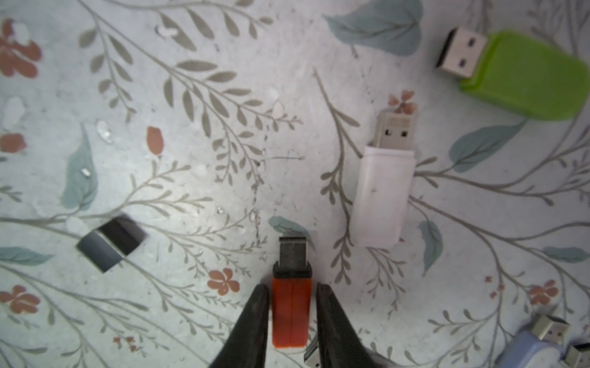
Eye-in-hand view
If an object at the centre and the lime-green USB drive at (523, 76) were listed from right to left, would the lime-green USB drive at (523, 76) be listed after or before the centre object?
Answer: before
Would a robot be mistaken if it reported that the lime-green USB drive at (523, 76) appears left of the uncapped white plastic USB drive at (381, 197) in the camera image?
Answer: yes
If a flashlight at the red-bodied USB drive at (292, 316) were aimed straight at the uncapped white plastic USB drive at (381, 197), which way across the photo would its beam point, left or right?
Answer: right
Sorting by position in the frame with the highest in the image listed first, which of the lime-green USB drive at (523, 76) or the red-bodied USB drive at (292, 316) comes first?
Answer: the lime-green USB drive
